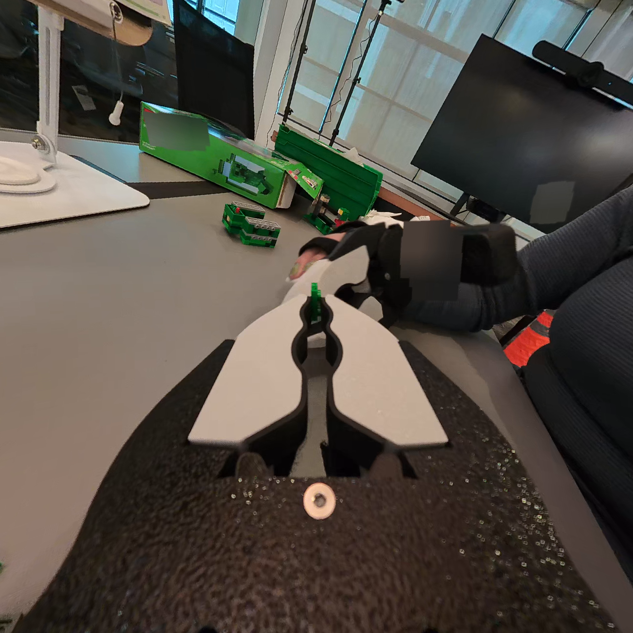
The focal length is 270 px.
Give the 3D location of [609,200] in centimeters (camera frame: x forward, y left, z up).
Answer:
(32.2, -35.5, 14.1)

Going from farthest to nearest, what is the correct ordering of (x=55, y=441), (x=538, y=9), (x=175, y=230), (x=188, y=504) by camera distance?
(x=538, y=9), (x=175, y=230), (x=55, y=441), (x=188, y=504)

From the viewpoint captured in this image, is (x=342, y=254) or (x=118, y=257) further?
(x=118, y=257)

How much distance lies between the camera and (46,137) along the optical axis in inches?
11.69

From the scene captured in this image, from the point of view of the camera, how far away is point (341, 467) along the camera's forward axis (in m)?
0.17

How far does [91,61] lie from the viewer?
239.1cm

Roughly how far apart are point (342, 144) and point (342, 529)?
4.69m

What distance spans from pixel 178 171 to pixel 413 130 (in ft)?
13.72

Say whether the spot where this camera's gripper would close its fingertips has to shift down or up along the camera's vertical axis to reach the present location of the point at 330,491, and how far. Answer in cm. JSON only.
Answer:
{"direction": "down", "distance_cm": 4.3}

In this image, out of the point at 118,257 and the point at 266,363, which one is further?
the point at 118,257

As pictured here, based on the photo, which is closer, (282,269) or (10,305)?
(10,305)

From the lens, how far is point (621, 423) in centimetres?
23.5

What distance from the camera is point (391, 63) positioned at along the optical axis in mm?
3376

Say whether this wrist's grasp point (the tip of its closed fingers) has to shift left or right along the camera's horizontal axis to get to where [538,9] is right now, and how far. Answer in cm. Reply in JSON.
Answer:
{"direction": "right", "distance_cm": 237.9}

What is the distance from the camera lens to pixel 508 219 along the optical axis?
3487 mm

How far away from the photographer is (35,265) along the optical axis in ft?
0.65

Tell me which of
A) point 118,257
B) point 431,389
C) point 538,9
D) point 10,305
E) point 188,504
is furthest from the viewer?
point 538,9

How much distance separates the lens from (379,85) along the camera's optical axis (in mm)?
3506

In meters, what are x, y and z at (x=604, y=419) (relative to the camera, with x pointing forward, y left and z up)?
(0.251, -0.272, -0.097)

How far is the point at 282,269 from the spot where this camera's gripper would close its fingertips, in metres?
0.22

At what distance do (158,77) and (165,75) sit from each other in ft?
0.26

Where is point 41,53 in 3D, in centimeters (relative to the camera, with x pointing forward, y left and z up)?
(25.9, 26.8, 25.6)

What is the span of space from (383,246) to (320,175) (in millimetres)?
549

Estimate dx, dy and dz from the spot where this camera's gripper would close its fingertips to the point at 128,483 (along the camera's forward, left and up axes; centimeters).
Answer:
(-8.9, 3.9, -4.4)

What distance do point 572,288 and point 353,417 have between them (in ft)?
1.46

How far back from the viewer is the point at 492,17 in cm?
296.4
